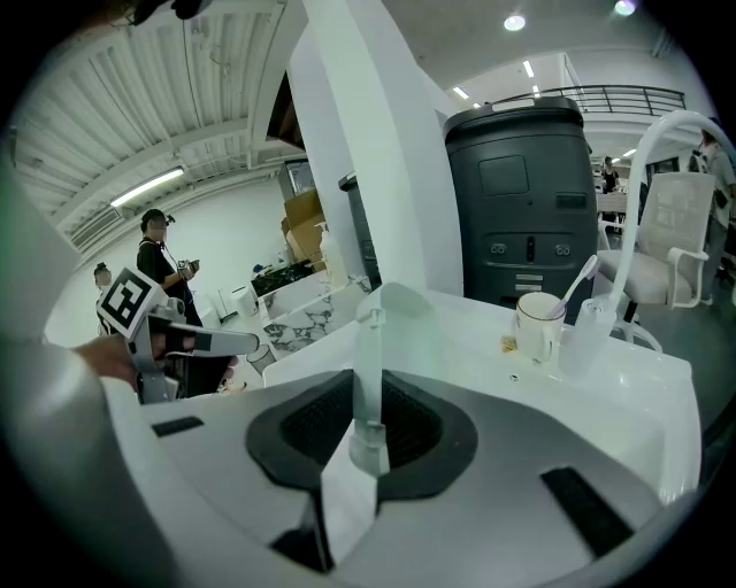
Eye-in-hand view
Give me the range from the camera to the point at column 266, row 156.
Roughly 244.5 centimetres from the viewpoint.
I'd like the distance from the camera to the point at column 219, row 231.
I'd say 272.2 centimetres.
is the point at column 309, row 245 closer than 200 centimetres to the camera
Yes
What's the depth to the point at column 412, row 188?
Looks like 39.5 centimetres.
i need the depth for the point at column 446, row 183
The camera is 48.0 centimetres from the point at column 446, row 183.
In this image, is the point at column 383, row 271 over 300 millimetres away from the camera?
Yes
